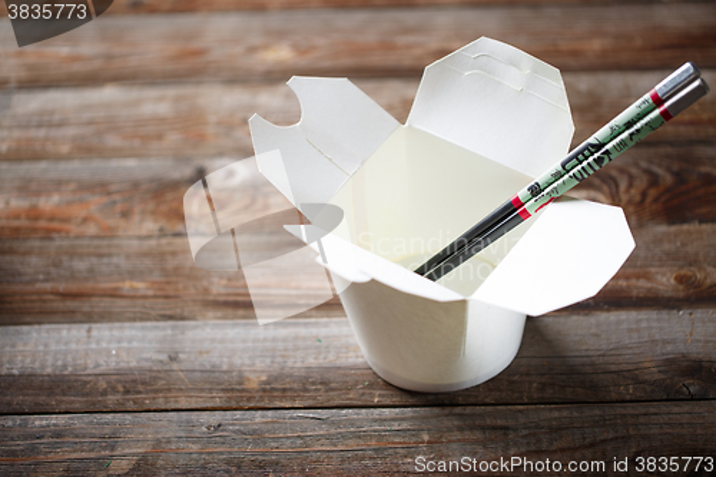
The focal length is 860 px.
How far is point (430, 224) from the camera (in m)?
0.484
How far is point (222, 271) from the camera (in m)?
0.519
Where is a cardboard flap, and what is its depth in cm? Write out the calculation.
Position in the image: (497, 105)
Opposite edges: (423, 78), (572, 133)
Span in pixels = √((572 − 423)² + (133 − 78)²) = 159 px
Actual span ≈ 7.8 cm
Depth = focal length × actual span ÷ span in pixels = 860 × 7.8 ÷ 159 = 42.2 cm
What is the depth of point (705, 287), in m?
0.480
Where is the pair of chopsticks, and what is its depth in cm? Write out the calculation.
Position in the image: (576, 166)
Opposite edges: (424, 275), (699, 75)
Span in pixels = √((699 − 424)² + (275 − 75)²) = 340 px
Actual span ≈ 14.1 cm
Depth = focal length × actual span ÷ span in pixels = 860 × 14.1 ÷ 340 = 35.7 cm
